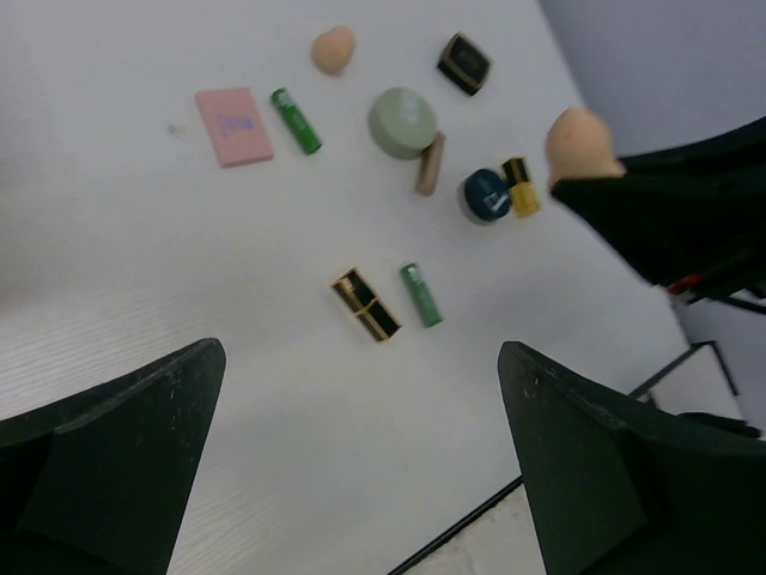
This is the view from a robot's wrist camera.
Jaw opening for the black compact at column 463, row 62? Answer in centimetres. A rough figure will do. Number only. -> 7
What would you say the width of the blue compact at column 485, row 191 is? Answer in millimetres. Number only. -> 62
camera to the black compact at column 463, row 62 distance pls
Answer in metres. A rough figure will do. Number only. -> 0.59
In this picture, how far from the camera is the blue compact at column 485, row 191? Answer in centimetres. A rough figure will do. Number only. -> 54
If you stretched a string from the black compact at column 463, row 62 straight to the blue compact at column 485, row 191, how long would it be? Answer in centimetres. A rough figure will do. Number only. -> 18
